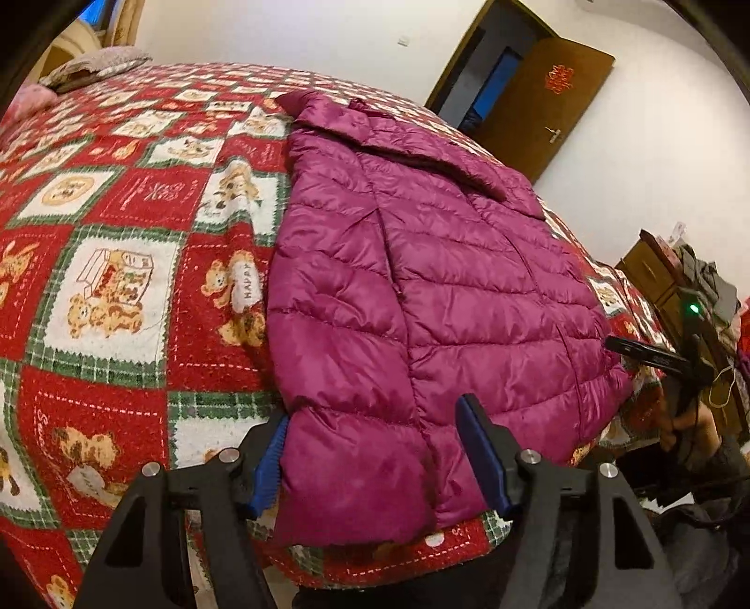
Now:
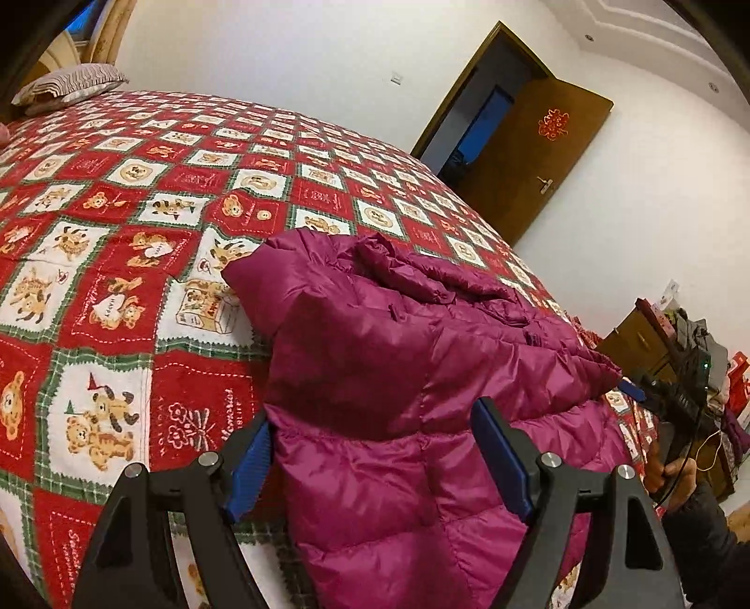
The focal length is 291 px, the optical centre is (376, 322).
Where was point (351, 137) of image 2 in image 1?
[360, 87]
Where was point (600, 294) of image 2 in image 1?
[611, 235]
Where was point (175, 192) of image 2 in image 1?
[228, 101]
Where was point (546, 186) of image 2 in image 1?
[555, 135]
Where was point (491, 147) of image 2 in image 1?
[502, 102]
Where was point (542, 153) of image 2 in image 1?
[549, 106]
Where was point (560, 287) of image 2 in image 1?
[573, 230]
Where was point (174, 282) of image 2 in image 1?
[236, 123]
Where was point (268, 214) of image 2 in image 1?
hidden
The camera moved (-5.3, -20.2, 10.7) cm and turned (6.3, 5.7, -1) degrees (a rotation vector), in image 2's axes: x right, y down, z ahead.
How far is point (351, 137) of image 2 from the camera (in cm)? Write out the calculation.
Same point in image 1: (360, 87)
Lens distortion: too large to triangulate
Depth ~ 89.6 cm
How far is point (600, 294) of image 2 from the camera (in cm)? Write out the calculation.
Same point in image 1: (611, 235)
Lens distortion: too large to triangulate
Depth ~ 145.3 cm
